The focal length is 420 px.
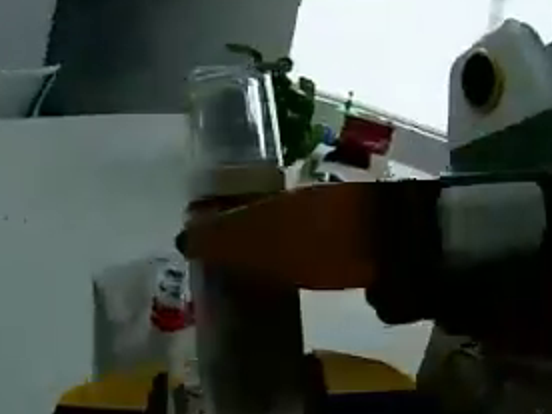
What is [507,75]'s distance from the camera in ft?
0.50

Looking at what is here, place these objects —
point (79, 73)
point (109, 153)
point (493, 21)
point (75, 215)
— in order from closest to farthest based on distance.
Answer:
point (75, 215) → point (109, 153) → point (493, 21) → point (79, 73)

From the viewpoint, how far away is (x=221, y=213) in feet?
0.38

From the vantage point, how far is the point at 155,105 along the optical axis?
3.07 meters

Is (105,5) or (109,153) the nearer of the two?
(109,153)

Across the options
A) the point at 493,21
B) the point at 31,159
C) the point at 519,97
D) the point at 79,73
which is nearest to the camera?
the point at 519,97

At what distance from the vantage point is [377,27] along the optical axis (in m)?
2.37

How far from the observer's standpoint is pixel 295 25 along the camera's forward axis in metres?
2.54

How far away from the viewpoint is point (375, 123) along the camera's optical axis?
178.5cm

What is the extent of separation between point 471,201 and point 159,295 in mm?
264

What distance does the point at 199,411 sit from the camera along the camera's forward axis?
12.43 inches

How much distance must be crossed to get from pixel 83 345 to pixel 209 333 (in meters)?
0.37

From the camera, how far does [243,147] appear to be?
0.420ft

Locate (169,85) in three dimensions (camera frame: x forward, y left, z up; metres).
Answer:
(2.979, 0.789, 0.904)

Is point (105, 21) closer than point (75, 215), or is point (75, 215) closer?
point (75, 215)

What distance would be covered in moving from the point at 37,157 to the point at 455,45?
7.419 ft

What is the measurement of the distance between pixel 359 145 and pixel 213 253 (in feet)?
5.37

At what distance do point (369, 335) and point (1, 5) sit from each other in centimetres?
293.1

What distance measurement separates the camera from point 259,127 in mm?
131

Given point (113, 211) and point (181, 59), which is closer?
point (113, 211)

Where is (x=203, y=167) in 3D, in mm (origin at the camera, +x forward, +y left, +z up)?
(126, 22, 12)

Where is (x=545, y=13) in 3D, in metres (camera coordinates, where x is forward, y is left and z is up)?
(1.907, -1.614, 1.056)

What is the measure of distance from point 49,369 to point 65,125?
3.216 feet
